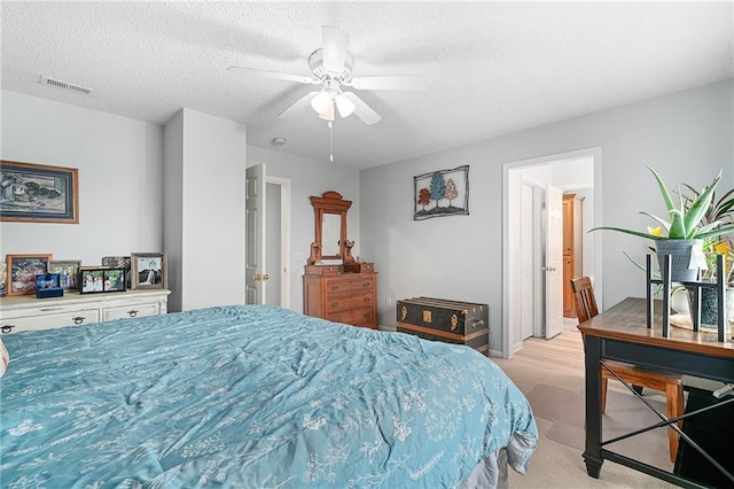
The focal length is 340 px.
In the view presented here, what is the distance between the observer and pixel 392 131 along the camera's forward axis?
3.63 m

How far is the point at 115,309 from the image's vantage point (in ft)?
9.05

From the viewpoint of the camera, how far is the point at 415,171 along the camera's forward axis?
4.73m

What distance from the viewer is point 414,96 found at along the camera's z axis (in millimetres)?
2801

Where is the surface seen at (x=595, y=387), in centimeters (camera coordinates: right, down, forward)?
(124, 77, 184)

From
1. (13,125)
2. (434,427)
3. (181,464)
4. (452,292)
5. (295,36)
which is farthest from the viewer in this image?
(452,292)

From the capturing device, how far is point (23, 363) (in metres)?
1.34

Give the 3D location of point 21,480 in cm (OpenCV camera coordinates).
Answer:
(-70, 48, 69)

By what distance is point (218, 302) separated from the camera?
128 inches

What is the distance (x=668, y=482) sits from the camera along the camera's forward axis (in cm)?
176

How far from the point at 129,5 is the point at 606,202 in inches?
149

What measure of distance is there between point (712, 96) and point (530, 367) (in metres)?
2.77

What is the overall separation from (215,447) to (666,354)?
197cm

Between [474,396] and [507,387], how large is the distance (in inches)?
10.4

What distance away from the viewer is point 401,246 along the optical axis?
194 inches

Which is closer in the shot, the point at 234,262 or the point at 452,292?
the point at 234,262

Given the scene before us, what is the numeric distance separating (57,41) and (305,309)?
139 inches

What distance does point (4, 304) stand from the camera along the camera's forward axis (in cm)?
233

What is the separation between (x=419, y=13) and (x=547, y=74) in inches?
47.2

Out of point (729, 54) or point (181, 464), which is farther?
point (729, 54)

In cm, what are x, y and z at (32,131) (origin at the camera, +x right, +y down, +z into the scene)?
(-274, -93, 278)

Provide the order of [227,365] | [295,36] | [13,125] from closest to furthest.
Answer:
[227,365]
[295,36]
[13,125]

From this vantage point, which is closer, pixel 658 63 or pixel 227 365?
pixel 227 365
